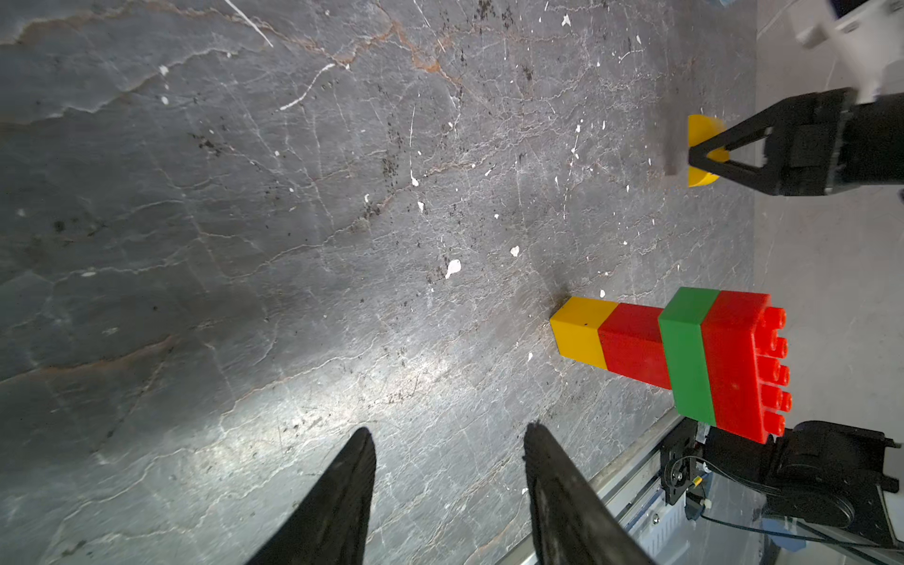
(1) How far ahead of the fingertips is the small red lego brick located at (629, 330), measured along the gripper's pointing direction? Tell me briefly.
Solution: Roughly 93 mm ahead of the tips.
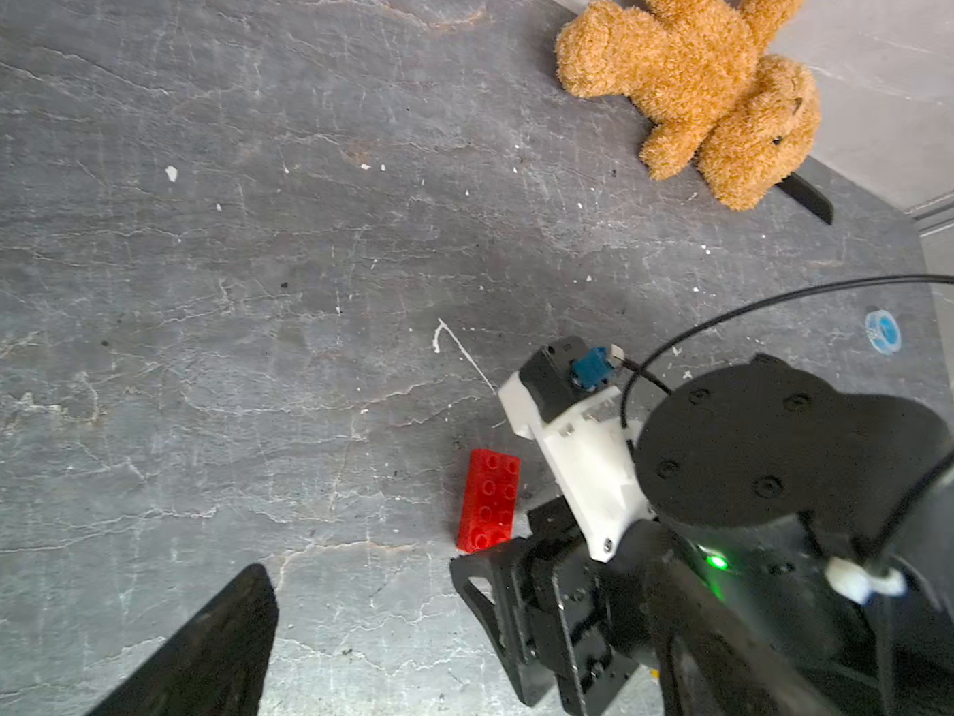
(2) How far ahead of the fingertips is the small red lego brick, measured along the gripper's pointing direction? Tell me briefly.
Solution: Roughly 181 mm ahead of the tips.
